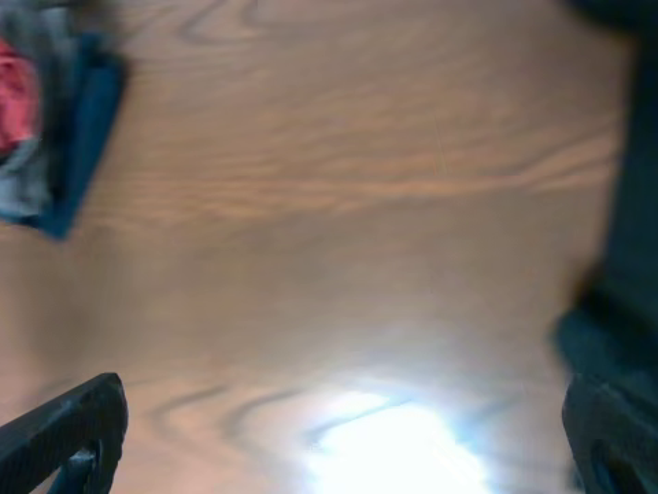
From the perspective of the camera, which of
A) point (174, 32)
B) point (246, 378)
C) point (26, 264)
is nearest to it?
point (246, 378)

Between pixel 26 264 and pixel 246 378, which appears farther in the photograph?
pixel 26 264

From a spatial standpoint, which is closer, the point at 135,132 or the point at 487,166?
the point at 487,166

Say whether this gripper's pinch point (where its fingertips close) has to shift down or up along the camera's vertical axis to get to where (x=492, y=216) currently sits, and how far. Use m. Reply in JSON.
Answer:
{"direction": "up", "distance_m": 0.062}

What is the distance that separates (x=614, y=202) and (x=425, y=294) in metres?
0.17

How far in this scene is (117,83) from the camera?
1.897 feet

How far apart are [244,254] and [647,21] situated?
0.43 meters

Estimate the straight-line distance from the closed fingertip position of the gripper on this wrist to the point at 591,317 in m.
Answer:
0.32

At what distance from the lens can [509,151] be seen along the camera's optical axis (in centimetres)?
39.4

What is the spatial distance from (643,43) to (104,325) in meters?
0.63

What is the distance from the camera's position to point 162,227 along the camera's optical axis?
1.757ft

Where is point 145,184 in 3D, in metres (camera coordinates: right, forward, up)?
(-0.226, 0.555, 0.077)

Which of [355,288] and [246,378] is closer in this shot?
[355,288]

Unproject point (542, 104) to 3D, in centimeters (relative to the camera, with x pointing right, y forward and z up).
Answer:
(19.0, 38.8, 12.6)

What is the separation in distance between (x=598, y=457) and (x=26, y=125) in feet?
1.99

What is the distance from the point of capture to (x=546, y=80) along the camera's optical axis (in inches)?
15.32

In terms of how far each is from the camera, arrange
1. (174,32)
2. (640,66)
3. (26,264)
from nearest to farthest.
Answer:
(640,66) → (174,32) → (26,264)

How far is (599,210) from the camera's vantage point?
36.0cm

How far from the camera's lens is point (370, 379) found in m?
0.42

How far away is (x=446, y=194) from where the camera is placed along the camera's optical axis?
0.41 meters

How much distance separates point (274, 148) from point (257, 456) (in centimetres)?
32.2

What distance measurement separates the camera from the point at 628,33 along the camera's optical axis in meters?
0.36

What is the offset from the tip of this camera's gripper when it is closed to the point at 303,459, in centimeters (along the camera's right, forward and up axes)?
(-2.7, 33.8, -17.2)

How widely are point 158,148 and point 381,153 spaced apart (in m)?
0.29

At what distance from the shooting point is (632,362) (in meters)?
0.33

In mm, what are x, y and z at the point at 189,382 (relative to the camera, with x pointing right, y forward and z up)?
(-153, 494, -149)

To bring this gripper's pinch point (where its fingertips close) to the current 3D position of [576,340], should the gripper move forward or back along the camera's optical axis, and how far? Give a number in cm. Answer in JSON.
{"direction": "forward", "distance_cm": 24.6}
